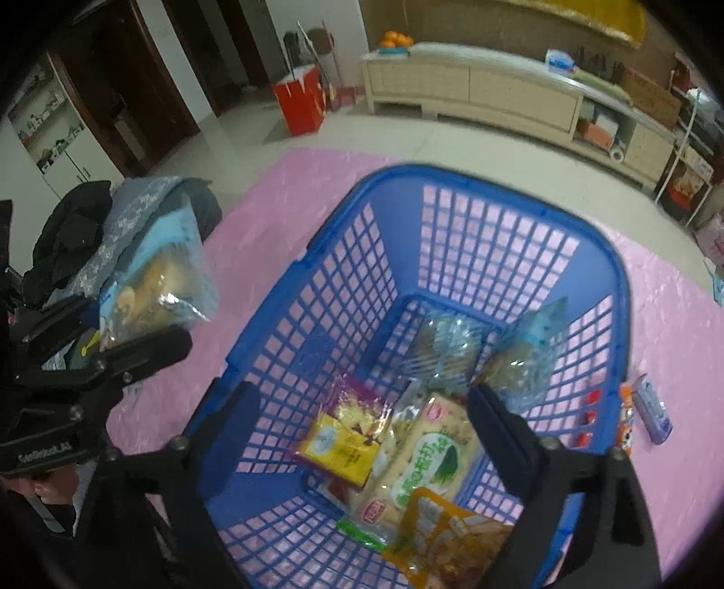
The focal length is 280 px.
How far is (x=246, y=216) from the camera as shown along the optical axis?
1.207ft

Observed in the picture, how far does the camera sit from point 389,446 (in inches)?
7.27

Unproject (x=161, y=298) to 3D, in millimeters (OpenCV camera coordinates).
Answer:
(-78, -4, 86)

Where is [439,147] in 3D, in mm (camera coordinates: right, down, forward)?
(347, -727, 1074)

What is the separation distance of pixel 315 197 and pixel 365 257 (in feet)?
0.708

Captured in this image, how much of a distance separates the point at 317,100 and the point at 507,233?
160.3 cm

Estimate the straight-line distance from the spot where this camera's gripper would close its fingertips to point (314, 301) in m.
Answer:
0.058

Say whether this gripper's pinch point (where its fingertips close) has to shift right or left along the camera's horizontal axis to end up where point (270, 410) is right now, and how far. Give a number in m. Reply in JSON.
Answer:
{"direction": "left", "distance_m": 0.058}

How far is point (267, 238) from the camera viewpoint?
33.6cm

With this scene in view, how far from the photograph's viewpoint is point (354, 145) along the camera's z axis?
117.7cm

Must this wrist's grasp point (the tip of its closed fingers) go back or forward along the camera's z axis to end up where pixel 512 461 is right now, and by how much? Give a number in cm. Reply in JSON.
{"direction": "back", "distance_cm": 6.2}

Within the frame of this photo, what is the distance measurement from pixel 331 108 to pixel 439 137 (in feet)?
2.618

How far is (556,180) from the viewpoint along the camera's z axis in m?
0.888

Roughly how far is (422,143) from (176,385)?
50.83 inches

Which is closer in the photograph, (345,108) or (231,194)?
(231,194)

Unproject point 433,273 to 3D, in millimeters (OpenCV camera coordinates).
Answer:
(61, -29, 234)

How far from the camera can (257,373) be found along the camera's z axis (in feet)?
0.439

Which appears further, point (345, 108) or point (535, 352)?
point (345, 108)

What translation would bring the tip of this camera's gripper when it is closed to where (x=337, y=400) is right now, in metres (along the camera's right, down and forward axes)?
(-0.020, 0.033, 0.070)

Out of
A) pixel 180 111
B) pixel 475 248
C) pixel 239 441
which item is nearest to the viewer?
pixel 239 441

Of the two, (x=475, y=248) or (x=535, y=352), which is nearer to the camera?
(x=535, y=352)

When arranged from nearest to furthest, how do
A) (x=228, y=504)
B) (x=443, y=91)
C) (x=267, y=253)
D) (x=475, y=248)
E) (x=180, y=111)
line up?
(x=228, y=504) < (x=475, y=248) < (x=267, y=253) < (x=443, y=91) < (x=180, y=111)

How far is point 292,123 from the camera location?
124.8cm

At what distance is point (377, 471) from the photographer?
173 millimetres

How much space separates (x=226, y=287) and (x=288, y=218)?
4.81 inches

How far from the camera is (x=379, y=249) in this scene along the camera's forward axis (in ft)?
0.658

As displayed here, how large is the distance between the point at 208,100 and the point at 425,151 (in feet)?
7.922
